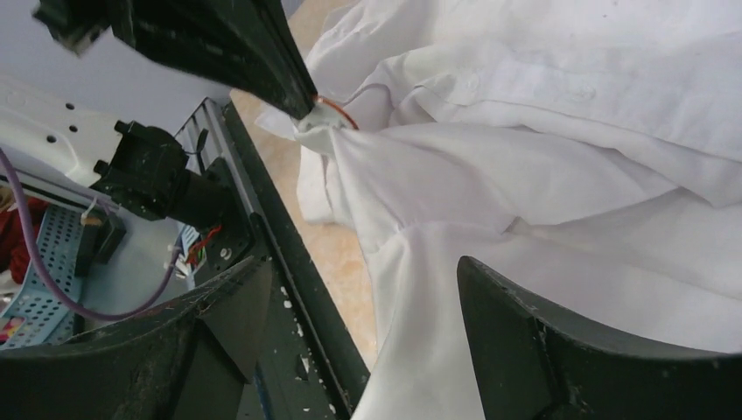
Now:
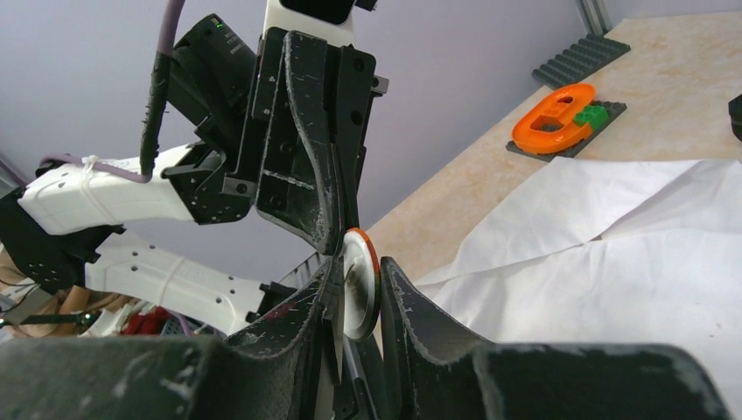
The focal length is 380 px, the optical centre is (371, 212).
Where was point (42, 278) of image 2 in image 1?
moved
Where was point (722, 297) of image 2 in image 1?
[610, 18]
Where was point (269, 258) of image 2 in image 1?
[146, 118]
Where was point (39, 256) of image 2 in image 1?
moved
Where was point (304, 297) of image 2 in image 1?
on the gripper
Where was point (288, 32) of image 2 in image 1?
moved
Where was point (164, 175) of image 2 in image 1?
moved
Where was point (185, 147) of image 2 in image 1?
out of view
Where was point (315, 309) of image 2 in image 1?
on the gripper
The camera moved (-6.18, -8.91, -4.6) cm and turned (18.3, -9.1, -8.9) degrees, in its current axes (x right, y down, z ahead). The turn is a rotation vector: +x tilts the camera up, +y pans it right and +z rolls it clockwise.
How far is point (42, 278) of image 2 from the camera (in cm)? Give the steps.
Same point in image 1: it moved, so can't triangulate
Depth by eye ≈ 41.0 cm
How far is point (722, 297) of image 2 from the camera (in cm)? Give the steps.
Same point in image 1: (610, 18)
Lens distortion: small
Corrected for the turn = (610, 18) rotated by (-18.3, 9.1, 8.9) degrees = (695, 183)
Parallax in y = 183 - 297 = -114 px
Pixels from centre = 183 - 212 = -29 px
Depth = (focal length * move down - pixels from centre * move ahead) / parallax = (380 * (-8.91) - (-29) * (-4.6)) / (-114) = (-3385.8 - 133.4) / (-114) = -3519.2 / (-114) = 30.9 cm
